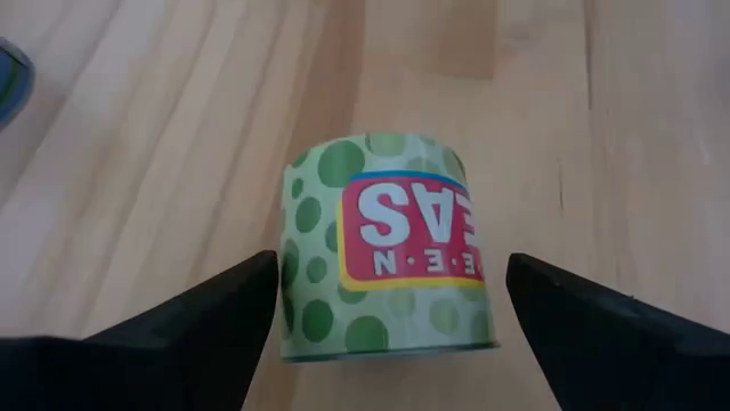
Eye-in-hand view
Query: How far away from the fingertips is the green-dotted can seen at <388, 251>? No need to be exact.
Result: roughly 1 inch
